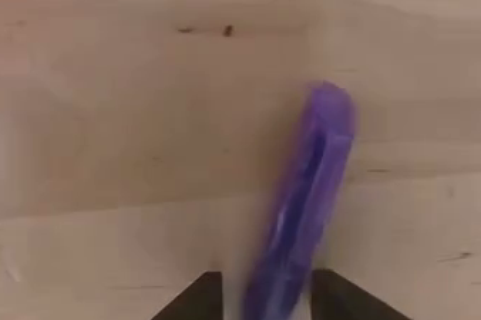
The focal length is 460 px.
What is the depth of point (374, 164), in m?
0.10
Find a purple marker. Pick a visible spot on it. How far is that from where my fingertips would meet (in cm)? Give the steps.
Where the fingertips would meet: at (272, 288), depth ≈ 10.9 cm
Purple marker: at (312, 179), depth ≈ 9.7 cm
Forward = object depth − fingertip depth = 9.7 − 10.9 = -1.2 cm
Right of the fingertips ≈ 0.7 cm
Down from the fingertips ≈ -2.5 cm
Distance = √(forward² + right² + down²) = √((-1.2)² + 0.7² + (-2.5)²) = 2.9 cm
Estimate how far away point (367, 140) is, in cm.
9.7
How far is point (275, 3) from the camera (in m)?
0.09
